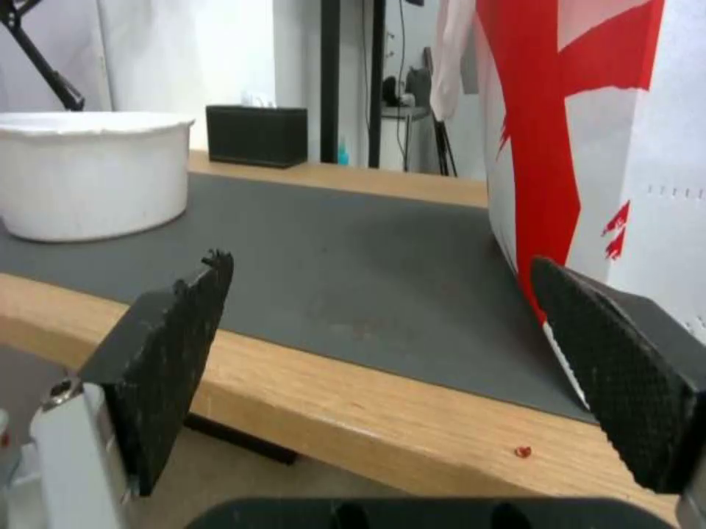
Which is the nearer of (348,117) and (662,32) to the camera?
(662,32)

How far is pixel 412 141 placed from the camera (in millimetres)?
2146

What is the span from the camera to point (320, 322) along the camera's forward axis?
29.0 cm

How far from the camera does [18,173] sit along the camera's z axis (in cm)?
35.7

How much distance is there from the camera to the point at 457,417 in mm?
220

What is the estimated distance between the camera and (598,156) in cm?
19.6

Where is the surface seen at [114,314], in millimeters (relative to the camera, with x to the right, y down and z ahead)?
(-199, 34, 294)

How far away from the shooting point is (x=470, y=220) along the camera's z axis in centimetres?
52.6

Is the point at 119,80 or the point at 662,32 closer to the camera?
the point at 662,32

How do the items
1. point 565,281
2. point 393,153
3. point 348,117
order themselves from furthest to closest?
point 393,153
point 348,117
point 565,281

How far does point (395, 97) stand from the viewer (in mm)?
2107

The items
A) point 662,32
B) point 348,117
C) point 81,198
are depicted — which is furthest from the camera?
point 348,117

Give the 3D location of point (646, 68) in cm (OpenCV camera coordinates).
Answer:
(14.3, -7.1, 17.6)

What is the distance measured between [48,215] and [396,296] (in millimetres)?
369

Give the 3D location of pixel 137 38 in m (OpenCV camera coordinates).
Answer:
(-0.604, -0.461, 0.988)

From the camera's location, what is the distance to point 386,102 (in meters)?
2.063

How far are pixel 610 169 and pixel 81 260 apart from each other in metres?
0.456

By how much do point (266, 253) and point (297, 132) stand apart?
49.3 centimetres

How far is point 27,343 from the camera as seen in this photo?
29.6 centimetres

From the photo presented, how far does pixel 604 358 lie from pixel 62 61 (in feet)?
4.472

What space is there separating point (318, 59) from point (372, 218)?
74.4 cm

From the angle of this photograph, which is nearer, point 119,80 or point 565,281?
point 565,281

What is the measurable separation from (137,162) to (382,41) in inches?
49.12
